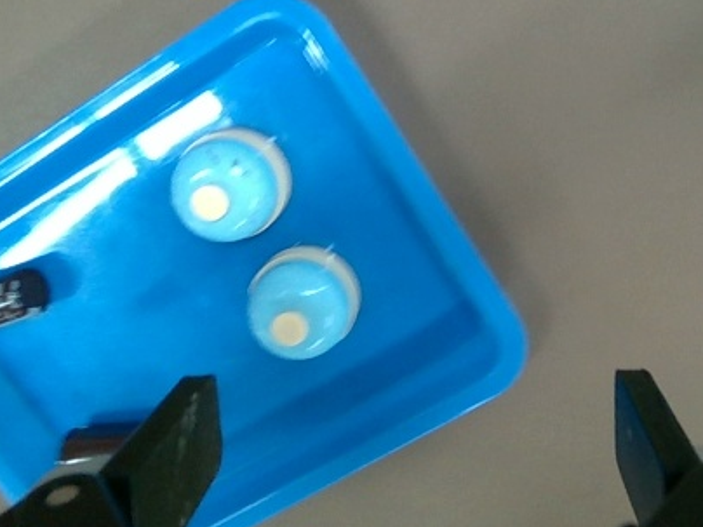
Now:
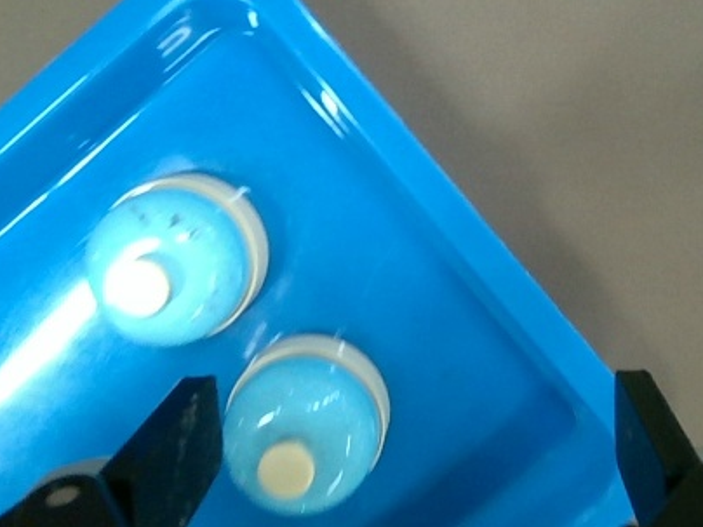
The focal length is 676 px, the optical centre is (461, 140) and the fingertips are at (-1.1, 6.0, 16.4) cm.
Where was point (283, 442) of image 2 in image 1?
[287, 312]
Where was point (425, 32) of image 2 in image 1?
[415, 56]
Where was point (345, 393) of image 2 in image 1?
[329, 288]
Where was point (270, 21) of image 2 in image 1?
[309, 43]
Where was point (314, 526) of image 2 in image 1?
[301, 369]
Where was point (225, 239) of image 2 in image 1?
[264, 177]
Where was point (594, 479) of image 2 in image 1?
[483, 364]
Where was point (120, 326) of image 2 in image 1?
[192, 225]
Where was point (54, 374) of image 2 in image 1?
[142, 249]
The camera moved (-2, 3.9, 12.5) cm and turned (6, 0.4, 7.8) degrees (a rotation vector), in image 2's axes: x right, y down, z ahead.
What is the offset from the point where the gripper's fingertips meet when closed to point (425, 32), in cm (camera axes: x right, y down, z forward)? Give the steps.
Match in image 1: (415, 56)
Lens distortion: small
Without the rotation = (415, 56) rotated by (-6, -0.4, -7.8) degrees = (404, 134)
Disparity in y = 134 − 32 = 102 px
Pixels from centre = 134 − 140 = -6 px
Depth = (focal length × move down − pixels from centre × move ahead) / disparity = (676 × 3.9 − (-6) × 12.5) / 102 = (2636.4 − (-75)) / 102 = 2711.4 / 102 = 26.6 cm
Right of the camera = (x − centre x) × depth / focal length = (425 − 461) × 26.6 / 676 = -1.4 cm
Down from the camera = (y − centre y) × depth / focal length = (32 − 140) × 26.6 / 676 = -4.2 cm
From the fingertips = (right, down, depth) − fingertips = (-1.4, -4.2, 26.6) − (-1.1, 6.0, 16.4) = (-0.3, -10.2, 10.2) cm
Between the fingers? no
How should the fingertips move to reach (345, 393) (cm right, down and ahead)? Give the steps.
Match in image 1: (329, 288)
Lens distortion: small, but the parallax is too slight for a reliable depth
Depth by eye ≈ 24.9 cm
Right of the camera = (x − centre x) × depth / focal length = (345 − 461) × 24.9 / 676 = -4.3 cm
Down from the camera = (y − centre y) × depth / focal length = (393 − 140) × 24.9 / 676 = 9.3 cm
From the fingertips = (right, down, depth) − fingertips = (-4.3, 9.3, 24.9) − (-1.1, 6.0, 16.4) = (-3.2, 3.3, 8.5) cm
Between the fingers? no
